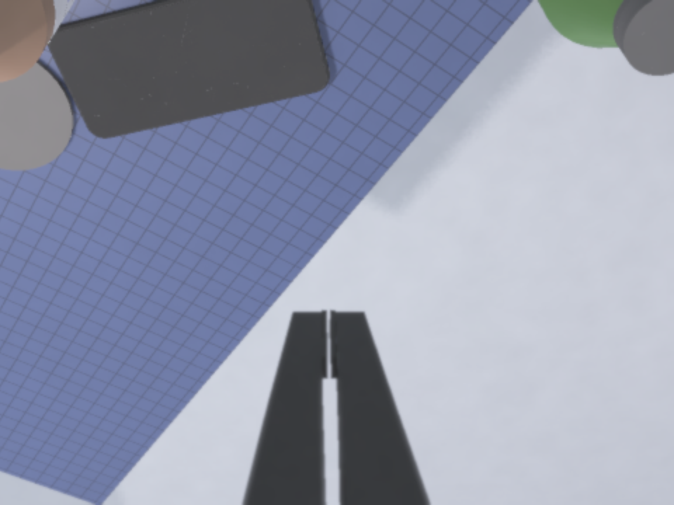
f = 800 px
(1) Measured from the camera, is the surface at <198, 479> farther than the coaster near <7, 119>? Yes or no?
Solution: yes
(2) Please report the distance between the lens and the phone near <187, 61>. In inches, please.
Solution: Estimated at 18.5 inches.
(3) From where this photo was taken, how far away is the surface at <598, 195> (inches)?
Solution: Roughly 63.1 inches from the viewpoint.
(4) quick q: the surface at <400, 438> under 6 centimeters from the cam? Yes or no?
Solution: no
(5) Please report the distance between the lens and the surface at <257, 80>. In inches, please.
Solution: The depth is 18.8 inches.
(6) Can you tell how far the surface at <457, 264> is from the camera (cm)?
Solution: 170.9 centimeters, roughly.
